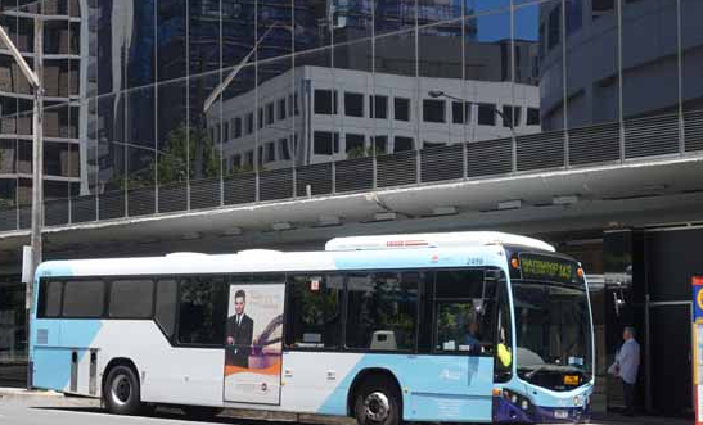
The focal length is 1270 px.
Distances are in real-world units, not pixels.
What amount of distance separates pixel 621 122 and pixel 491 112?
344cm

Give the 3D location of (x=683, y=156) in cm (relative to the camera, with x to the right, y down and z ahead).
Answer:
(561, -96, 2144)

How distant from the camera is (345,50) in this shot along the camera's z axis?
28.7m

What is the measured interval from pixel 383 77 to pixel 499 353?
1054 cm

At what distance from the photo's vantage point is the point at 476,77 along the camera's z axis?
2592cm

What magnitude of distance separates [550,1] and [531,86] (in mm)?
1667

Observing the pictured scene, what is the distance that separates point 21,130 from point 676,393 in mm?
23515

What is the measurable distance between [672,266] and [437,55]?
6557mm

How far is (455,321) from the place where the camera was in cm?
1934

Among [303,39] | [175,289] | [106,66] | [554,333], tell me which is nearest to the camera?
[554,333]

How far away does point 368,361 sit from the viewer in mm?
20221

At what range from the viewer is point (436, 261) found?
1969 centimetres

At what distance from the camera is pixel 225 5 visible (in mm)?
31772

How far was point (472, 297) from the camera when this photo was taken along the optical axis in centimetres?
1921

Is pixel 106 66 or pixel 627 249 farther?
pixel 106 66

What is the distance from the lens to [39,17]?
3613 centimetres

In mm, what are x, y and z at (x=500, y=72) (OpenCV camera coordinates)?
(2993, -2811, 25495)

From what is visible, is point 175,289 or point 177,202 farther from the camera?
point 177,202

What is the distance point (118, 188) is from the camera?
3487cm

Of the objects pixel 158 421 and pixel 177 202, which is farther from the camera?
pixel 177 202

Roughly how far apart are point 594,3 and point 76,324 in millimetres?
11731

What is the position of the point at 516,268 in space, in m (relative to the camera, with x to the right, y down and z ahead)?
(2.47, 0.85, 19.01)

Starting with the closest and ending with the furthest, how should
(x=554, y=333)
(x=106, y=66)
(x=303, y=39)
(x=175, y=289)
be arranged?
1. (x=554, y=333)
2. (x=175, y=289)
3. (x=303, y=39)
4. (x=106, y=66)
